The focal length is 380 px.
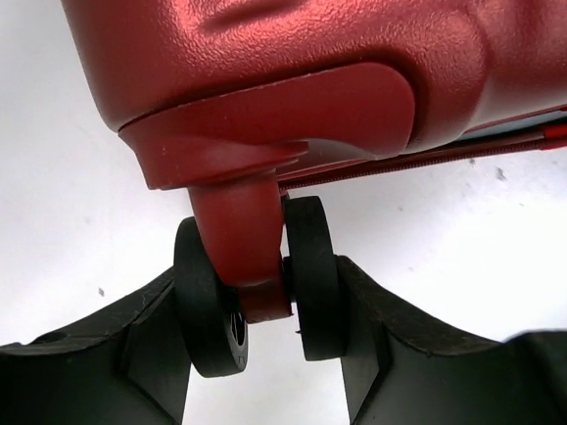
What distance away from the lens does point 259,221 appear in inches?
3.76

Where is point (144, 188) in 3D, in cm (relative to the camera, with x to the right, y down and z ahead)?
(-12.4, -2.1, 34.0)

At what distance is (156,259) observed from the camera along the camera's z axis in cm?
35.4

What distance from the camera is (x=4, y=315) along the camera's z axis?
1.220ft

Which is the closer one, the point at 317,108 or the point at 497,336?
the point at 317,108

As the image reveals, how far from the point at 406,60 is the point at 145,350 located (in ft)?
0.27

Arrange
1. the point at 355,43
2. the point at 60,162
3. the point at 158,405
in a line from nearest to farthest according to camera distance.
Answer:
the point at 355,43 < the point at 158,405 < the point at 60,162

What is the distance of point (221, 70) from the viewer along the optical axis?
73 mm

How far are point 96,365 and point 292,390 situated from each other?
13.77 inches

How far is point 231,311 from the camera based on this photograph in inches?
4.49

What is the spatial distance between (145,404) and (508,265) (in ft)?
1.13

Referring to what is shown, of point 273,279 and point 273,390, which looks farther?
point 273,390

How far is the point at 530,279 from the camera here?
0.34 metres

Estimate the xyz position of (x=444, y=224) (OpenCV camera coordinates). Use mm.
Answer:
(141, 11, 335)

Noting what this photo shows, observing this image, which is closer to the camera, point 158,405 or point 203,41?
point 203,41

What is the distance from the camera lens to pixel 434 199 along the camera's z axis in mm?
331

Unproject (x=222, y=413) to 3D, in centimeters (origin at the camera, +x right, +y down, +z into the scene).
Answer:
(-6.2, 20.6, 38.5)

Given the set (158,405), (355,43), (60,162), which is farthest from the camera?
(60,162)

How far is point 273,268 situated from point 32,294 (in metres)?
0.36

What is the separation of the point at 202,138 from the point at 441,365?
6.1 centimetres

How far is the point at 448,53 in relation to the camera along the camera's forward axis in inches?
2.93

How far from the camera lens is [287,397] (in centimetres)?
37.7

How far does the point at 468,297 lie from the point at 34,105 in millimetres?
421
